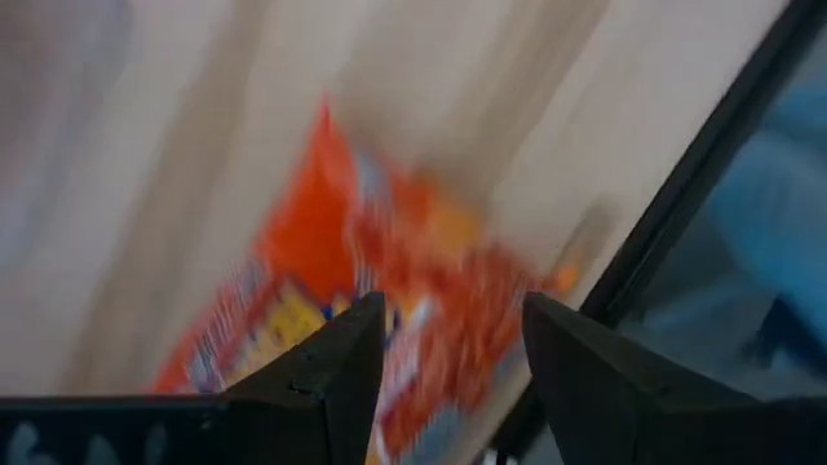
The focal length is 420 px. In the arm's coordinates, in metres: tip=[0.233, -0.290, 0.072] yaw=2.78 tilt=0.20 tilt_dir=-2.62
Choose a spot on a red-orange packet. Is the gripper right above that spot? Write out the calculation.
Red-orange packet: pixel (452, 304)
Where the gripper would land: (428, 262)
Gap right in the picture ≈ 0.009 m
Gap up in the picture ≈ -0.016 m
Picture right, in the arm's axes = (cos(yaw), sin(yaw)) = (cos(2.78), sin(2.78)) = (-0.935, 0.354)
Picture up, in the arm's axes = (-sin(yaw), cos(yaw)) = (-0.354, -0.935)
Move = gap right × picture right + gap up × picture up = 0.009 × (-0.935, 0.354) + (-0.016) × (-0.354, -0.935) = (-0.003, 0.018) m
Target = tip + move = (0.233, -0.290) + (-0.003, 0.018) = (0.230, -0.272) m
Distance to move = √((-0.003)² + 0.018²) = 0.018 m
Lined up (within 0.02 m)? 0.018 < 0.02, so yes
